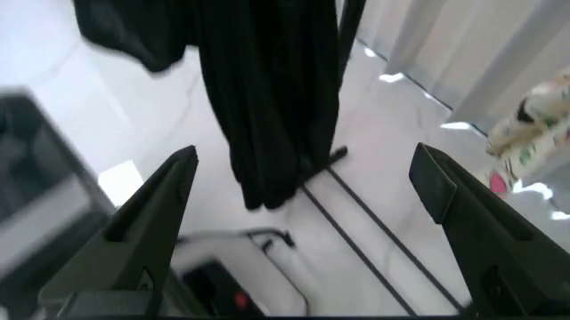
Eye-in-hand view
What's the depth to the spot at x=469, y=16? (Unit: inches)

around 40.6 in

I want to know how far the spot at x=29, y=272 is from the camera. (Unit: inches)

around 12.8 in

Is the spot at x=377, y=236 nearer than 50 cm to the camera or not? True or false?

false

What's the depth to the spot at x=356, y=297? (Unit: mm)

around 969 mm

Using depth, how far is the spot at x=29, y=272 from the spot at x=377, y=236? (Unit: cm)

around 100.4 cm

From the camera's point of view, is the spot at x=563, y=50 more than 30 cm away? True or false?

true

